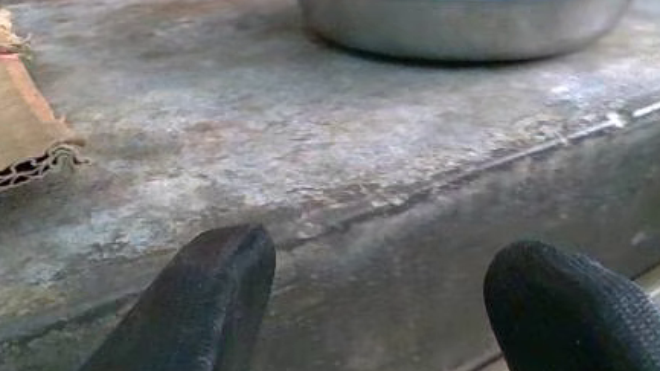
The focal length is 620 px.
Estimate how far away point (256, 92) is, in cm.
22.7
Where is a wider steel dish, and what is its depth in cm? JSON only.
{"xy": [456, 19], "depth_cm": 22.5}
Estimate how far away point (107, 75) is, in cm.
25.0
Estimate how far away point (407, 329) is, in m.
0.18
